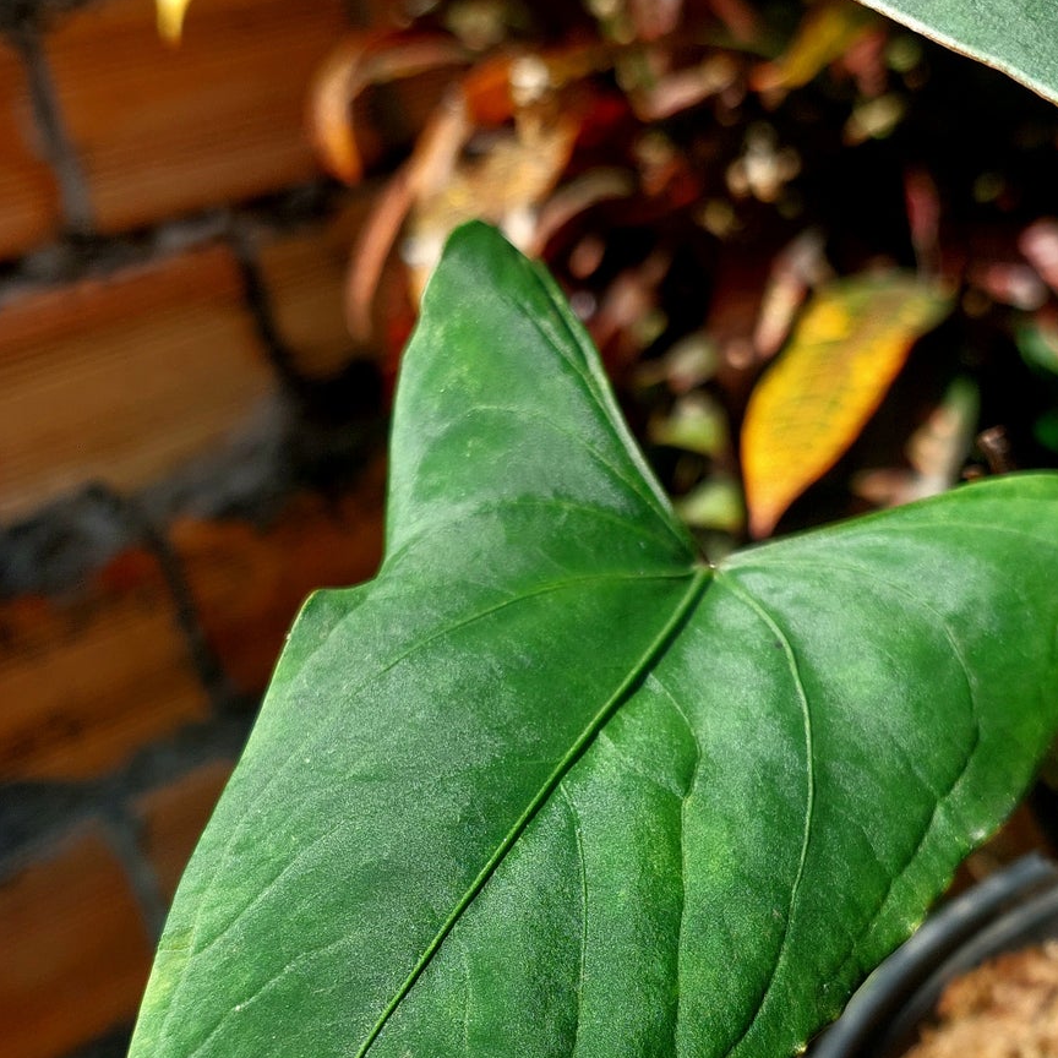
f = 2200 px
Comparing how far the surface at (312, 524) and the orange leaf at pixel (830, 383) are from the camera, the farther is the surface at (312, 524).
The straight-line distance between the surface at (72, 839) and the orange leaf at pixel (830, 383) is 33.7 cm.
The camera is separated from the surface at (633, 799) by 33.7 cm.
The camera is separated from the surface at (72, 839) by 79.2 cm.
From the lens, the surface at (207, 625) is about 81.7 cm away.
Going straight from the surface at (207, 625) to the surface at (312, 524) covers 5.8 cm.
